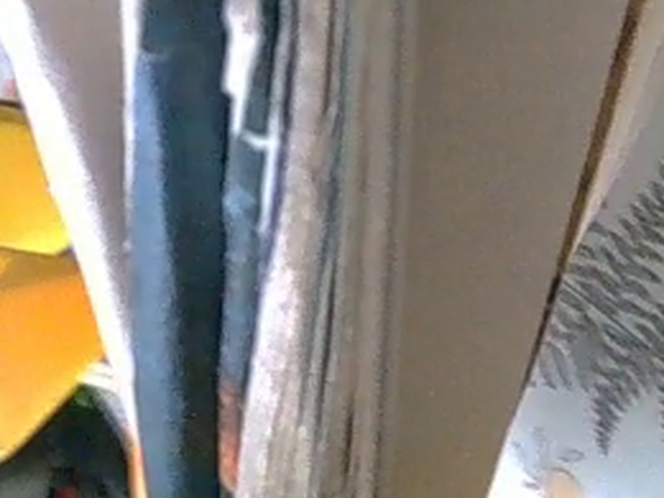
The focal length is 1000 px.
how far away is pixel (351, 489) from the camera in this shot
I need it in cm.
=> Around 7.0 cm.
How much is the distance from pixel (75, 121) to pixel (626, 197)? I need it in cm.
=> Around 16.8 cm.
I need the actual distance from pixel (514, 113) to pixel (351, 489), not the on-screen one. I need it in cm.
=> Around 2.9 cm.
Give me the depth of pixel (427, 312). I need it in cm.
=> Around 7.5 cm.
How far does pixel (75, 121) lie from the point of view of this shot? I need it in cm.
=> Around 7.1 cm.
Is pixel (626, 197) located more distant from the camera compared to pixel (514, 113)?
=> Yes.
